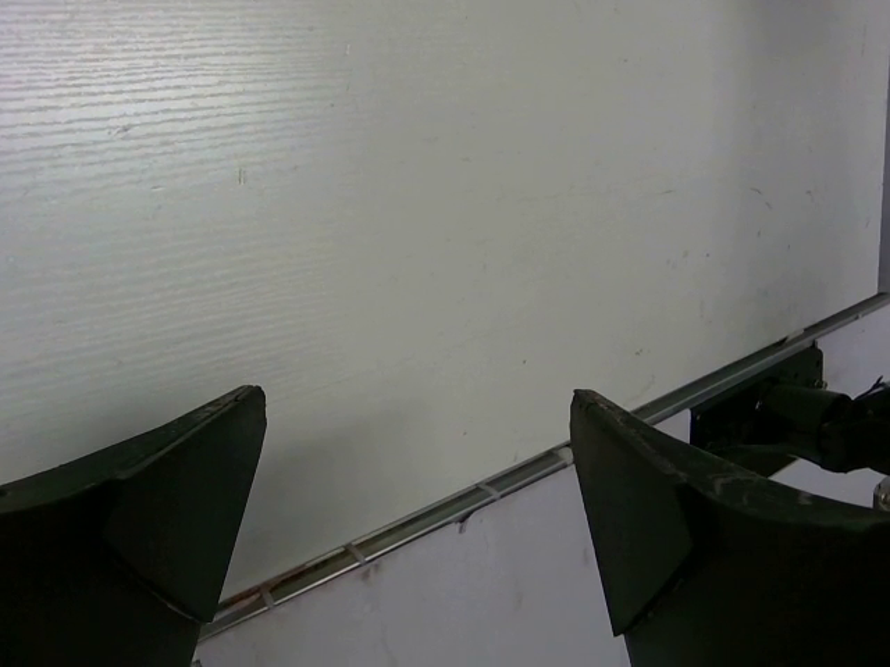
TCP to the metal rail near 487,487 along tool axis (m): 0.066
the metal rail near 487,487 side-to-side offset (m; positive means right): 0.039
